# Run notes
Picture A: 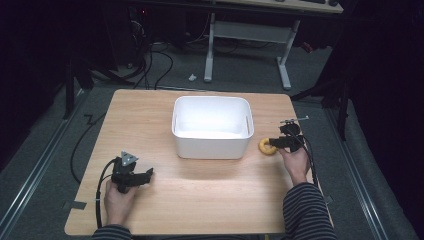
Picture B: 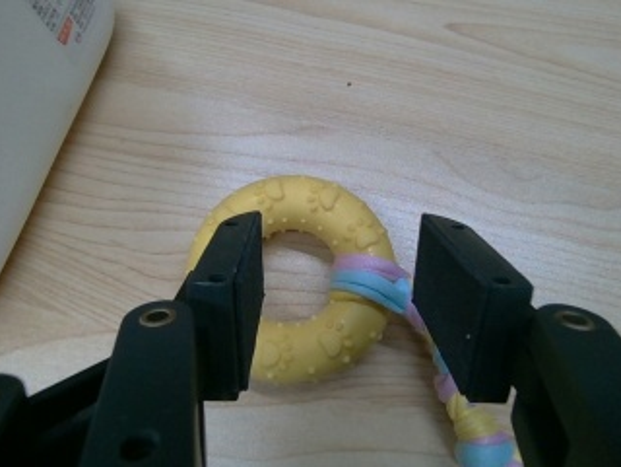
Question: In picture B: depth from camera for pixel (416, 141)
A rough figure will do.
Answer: 17 cm

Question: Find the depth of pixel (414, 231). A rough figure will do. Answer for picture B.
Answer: 16 cm

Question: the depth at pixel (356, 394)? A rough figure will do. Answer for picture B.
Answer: 14 cm

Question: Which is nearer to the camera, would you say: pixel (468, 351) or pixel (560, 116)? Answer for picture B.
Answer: Pixel (468, 351)

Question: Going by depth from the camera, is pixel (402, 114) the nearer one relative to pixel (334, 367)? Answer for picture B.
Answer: No

